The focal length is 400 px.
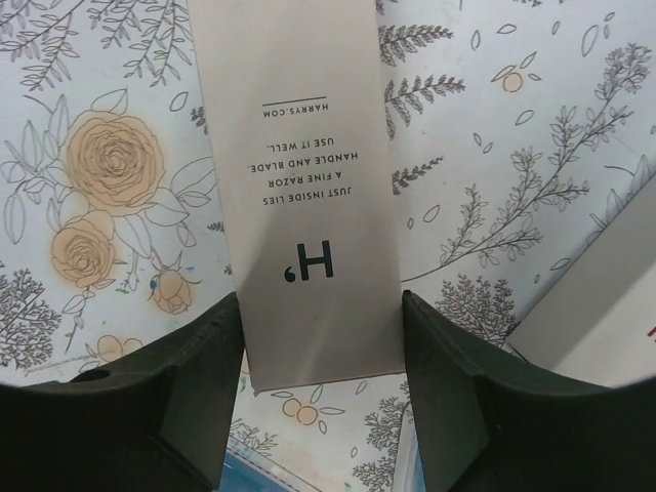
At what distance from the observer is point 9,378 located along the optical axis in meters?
0.176

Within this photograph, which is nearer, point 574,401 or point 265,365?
point 574,401

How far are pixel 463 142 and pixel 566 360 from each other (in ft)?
0.290

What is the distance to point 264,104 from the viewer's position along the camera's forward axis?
0.122 metres

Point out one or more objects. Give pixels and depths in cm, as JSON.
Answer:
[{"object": "white razor box", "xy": [301, 183], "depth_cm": 12.6}]

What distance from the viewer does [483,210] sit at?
0.164m

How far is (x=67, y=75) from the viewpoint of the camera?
153mm

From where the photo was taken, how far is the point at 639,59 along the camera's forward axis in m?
0.153

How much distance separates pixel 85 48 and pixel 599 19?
0.639 feet

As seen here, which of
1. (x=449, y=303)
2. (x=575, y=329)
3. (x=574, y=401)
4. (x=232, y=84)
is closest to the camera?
(x=574, y=401)

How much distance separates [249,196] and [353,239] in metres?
0.036

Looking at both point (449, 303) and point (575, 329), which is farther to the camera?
point (449, 303)

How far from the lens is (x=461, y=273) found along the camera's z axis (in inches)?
6.64

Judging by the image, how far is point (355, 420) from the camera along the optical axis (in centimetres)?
18.1

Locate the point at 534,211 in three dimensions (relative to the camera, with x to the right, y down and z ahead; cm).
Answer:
(8.4, -1.6, 16.4)

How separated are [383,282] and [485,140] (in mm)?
74

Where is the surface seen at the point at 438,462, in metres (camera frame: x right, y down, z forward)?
(0.027, 0.051, 0.097)

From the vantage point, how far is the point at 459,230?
165 millimetres
